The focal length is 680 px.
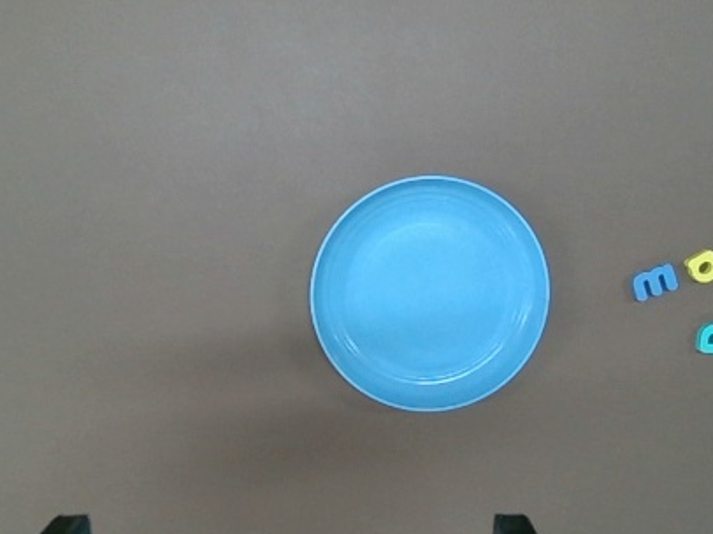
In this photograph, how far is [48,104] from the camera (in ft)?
1.823

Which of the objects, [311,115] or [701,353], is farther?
[701,353]

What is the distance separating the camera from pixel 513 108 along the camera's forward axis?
0.569 meters

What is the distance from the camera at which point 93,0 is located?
0.546 metres

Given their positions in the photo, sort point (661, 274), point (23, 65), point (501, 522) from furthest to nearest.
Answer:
point (661, 274), point (23, 65), point (501, 522)

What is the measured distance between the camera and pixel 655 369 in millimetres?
602

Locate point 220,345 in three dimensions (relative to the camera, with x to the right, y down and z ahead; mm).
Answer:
(-118, 68, 586)

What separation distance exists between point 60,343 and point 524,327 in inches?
15.68

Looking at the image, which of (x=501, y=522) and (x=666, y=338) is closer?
(x=501, y=522)

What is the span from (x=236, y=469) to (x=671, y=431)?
0.389 metres

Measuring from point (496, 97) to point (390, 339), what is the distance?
0.221 meters

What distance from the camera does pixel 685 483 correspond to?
616 mm

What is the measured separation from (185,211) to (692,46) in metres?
0.443

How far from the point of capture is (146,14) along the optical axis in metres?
0.549

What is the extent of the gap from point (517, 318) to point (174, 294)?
0.292 meters

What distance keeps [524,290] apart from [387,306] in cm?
11.6

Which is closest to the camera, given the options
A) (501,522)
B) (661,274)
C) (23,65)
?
(501,522)

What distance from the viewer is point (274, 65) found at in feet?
1.832

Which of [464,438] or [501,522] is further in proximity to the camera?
[464,438]

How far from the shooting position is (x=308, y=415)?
596 millimetres

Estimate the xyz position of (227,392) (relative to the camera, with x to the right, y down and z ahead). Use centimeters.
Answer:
(-11.3, 11.0, 59.1)

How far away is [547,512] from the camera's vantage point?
2.015ft

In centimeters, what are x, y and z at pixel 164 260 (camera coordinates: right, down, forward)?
(-16.4, -0.5, 57.5)
